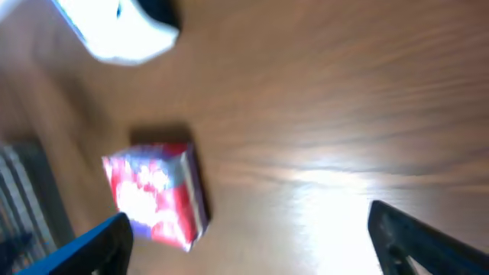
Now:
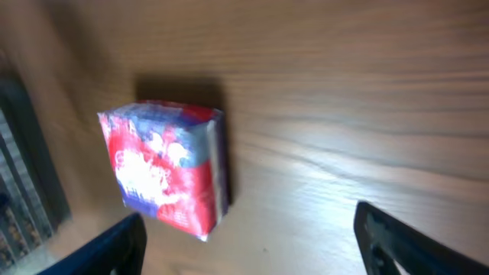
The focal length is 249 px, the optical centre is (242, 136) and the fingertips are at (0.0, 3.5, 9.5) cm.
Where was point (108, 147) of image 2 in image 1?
[111, 182]
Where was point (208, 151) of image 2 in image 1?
[183, 175]
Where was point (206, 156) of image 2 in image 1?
[182, 178]
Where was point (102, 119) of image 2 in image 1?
[105, 161]
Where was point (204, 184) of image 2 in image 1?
[183, 201]
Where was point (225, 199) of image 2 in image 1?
[204, 215]
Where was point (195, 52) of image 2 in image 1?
[169, 105]
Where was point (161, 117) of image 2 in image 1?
[147, 154]
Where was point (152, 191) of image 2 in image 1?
[145, 212]
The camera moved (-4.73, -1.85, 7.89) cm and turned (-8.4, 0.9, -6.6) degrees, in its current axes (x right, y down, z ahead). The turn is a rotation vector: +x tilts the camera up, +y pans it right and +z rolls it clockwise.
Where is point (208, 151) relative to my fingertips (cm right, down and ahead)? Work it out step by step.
Same point in image 1: (183, 175)
Lens distortion: small
With the camera's turn undone = (183, 175) rotated by (8.4, -0.9, 6.6) degrees = (177, 131)
Parallax in x = 177 − 208 = -31 px
Pixels from centre = 177 − 242 = -65 px
Depth = (focal length × move right − pixels from centre × move ahead) / parallax = (249 × (-4.73) − (-65) × 7.89) / (-31) = (-1177.77 − (-512.85)) / (-31) = -664.92 / (-31) = 21.4 cm
Right of the camera = (x − centre x) × depth / focal length = (208 − 242) × 21.4 / 249 = -2.9 cm
Down from the camera = (y − centre y) × depth / focal length = (151 − 136) × 21.4 / 249 = 1.3 cm
Offset = (right, down, depth) − fingertips = (-2.9, 1.3, 21.4) − (0.0, 3.5, 9.5) = (-2.9, -2.2, 11.9) cm
Between the fingers? no
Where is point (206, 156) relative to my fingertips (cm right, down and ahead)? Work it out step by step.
Same point in image 1: (182, 178)
Lens distortion: small
With the camera's turn undone = (182, 178) rotated by (8.4, -0.9, 6.6) degrees = (176, 134)
Parallax in x = 176 − 206 = -30 px
Pixels from centre = 176 − 242 = -66 px
Depth = (focal length × move right − pixels from centre × move ahead) / parallax = (249 × (-4.73) − (-66) × 7.89) / (-30) = (-1177.77 − (-520.74)) / (-30) = -657.03 / (-30) = 21.9 cm
Right of the camera = (x − centre x) × depth / focal length = (206 − 242) × 21.9 / 249 = -3.2 cm
Down from the camera = (y − centre y) × depth / focal length = (156 − 136) × 21.9 / 249 = 1.8 cm
Offset = (right, down, depth) − fingertips = (-3.2, 1.8, 21.9) − (0.0, 3.5, 9.5) = (-3.2, -1.7, 12.4) cm
Between the fingers? no
